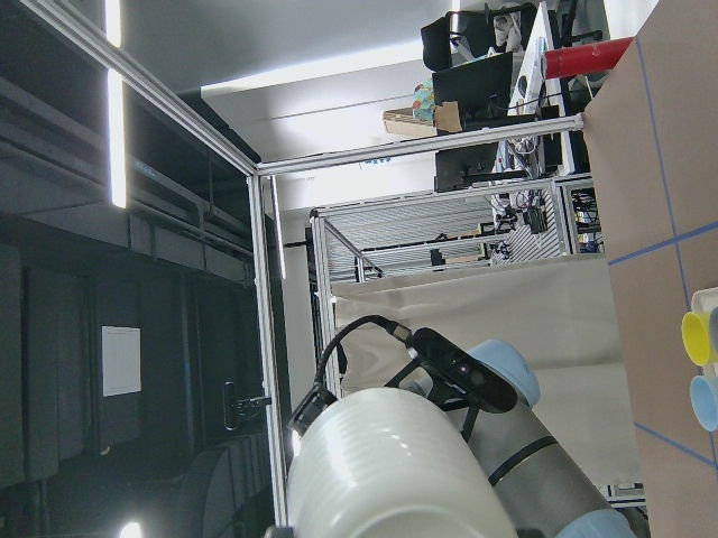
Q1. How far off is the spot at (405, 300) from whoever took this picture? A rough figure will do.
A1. 6 ft.

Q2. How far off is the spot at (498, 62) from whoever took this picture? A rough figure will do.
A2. 7 ft.

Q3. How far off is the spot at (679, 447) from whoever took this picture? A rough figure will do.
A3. 3 ft.

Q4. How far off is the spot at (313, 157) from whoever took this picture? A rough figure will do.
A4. 5 ft.

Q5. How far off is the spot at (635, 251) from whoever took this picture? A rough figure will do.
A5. 4 ft.

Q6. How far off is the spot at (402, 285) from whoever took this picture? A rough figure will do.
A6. 7 ft.

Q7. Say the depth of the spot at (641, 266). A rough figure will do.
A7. 4 ft.

